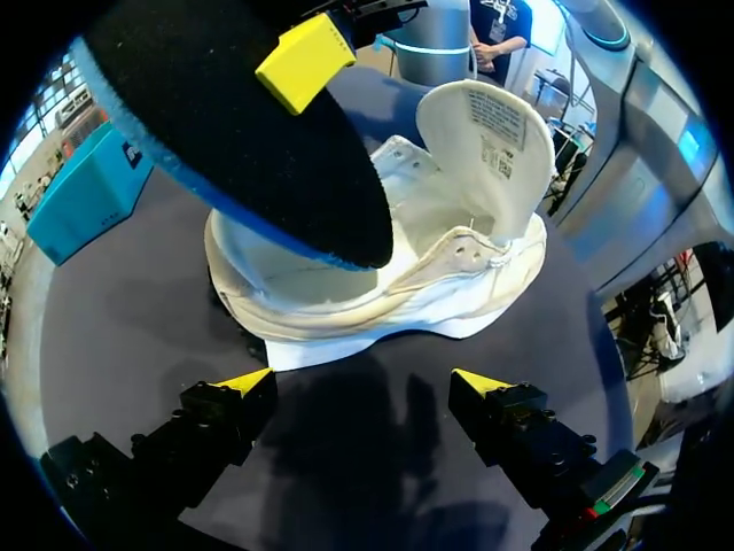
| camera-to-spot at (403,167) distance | 5.4 inches |
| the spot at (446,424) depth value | 6.2 inches |
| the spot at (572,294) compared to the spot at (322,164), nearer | The spot at (322,164) |
